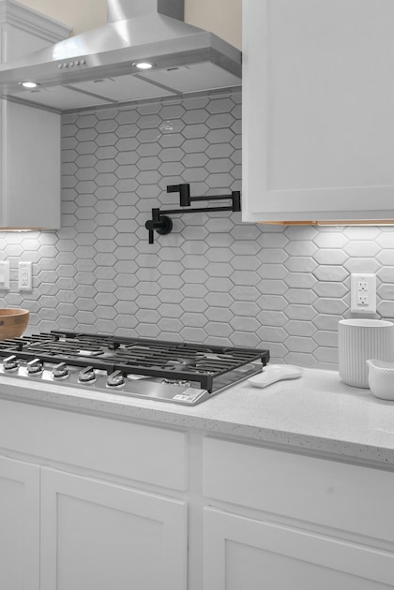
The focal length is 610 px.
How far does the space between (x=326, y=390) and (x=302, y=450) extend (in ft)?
1.29

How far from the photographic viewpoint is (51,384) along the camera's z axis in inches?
69.5

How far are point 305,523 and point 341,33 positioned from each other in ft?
4.17

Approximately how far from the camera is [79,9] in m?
2.51

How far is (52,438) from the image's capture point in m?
1.75

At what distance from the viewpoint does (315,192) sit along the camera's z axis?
1735 millimetres

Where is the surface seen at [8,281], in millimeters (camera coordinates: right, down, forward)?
(-858, -63, 2746)

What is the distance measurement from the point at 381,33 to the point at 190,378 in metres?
1.06

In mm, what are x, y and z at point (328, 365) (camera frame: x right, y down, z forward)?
(437, 233, 2079)

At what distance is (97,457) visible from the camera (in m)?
1.68

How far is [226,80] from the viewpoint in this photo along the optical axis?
80.8 inches

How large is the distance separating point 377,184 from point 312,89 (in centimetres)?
33

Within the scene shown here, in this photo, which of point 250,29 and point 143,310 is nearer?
point 250,29

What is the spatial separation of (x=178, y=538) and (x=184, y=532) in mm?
23

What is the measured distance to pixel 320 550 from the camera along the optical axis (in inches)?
55.3

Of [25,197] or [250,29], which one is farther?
[25,197]

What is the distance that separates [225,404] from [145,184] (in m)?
1.10

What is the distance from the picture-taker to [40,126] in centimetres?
247

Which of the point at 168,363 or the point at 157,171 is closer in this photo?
the point at 168,363

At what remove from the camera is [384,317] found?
1.99 m

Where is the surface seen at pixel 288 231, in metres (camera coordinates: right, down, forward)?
(0.32, -0.22, 2.12)
